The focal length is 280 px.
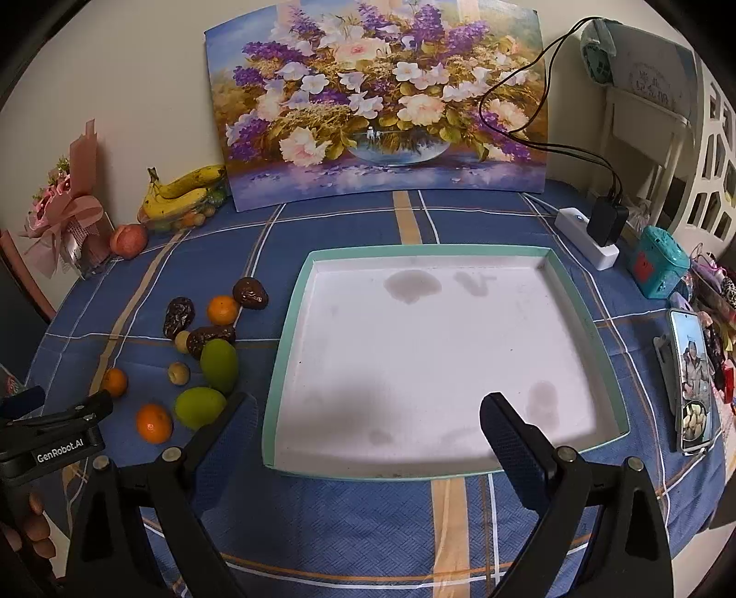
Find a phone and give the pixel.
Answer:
(690, 382)

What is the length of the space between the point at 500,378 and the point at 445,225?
0.23 meters

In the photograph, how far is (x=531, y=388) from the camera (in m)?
0.21

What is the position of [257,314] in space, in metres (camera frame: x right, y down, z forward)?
(-0.120, -0.001, 0.297)

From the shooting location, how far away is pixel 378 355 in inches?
9.81

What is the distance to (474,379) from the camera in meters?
0.22

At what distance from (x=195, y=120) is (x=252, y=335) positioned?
48.4 cm

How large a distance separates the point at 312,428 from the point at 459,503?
12.9 cm

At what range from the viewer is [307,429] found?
0.21 m

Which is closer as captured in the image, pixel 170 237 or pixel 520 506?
pixel 520 506

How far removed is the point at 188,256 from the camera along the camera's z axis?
0.39 metres

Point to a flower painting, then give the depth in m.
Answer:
(375, 108), 0.359 m

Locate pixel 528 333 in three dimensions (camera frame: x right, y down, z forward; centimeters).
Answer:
(15.9, 1.7, 24.5)

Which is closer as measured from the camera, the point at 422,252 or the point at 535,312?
the point at 535,312

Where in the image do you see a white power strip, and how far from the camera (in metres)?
(584, 237), 0.305 metres

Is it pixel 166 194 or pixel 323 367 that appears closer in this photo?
pixel 323 367

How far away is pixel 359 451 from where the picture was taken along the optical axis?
197 mm

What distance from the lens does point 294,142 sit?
0.40m

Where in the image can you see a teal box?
(658, 267)

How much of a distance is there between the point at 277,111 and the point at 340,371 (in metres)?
0.42

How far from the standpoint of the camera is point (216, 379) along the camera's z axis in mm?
225
